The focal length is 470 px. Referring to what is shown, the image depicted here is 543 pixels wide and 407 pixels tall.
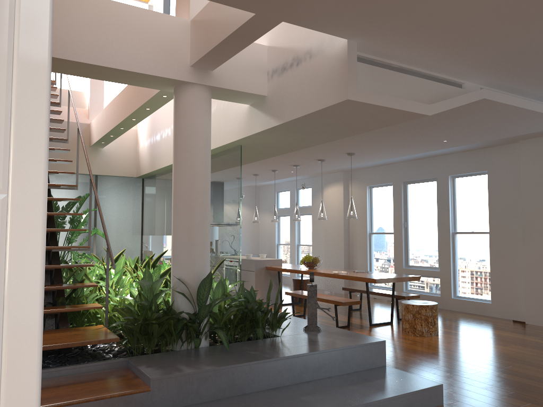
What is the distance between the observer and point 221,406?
10.3 feet

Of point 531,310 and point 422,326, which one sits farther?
point 531,310

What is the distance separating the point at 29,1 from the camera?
42 cm

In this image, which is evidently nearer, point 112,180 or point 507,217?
point 507,217

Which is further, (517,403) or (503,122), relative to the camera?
(503,122)

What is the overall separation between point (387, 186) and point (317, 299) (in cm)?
373

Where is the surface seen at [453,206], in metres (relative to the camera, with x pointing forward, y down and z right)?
(8.26, 0.06, 3.20)

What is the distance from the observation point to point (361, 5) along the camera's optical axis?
290 cm

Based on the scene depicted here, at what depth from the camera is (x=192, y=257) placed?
3900 mm

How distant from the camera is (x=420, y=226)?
29.0ft

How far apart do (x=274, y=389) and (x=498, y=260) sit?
5.32m

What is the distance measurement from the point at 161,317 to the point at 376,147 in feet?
13.4

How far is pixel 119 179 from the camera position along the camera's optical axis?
7905mm

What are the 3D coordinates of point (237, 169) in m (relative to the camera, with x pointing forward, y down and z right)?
(5.12, -0.37, -0.37)

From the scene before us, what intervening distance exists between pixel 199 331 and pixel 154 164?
3.83 m

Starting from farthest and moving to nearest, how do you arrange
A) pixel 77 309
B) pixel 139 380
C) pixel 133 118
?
1. pixel 133 118
2. pixel 77 309
3. pixel 139 380

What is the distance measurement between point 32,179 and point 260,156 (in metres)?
5.43

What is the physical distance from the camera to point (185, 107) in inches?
157

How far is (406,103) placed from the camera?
3.70 m

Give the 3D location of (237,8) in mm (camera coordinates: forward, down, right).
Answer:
(2937, -1221, -214)

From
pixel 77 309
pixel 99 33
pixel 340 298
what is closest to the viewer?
pixel 99 33

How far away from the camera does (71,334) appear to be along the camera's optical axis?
361 cm

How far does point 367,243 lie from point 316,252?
1781mm
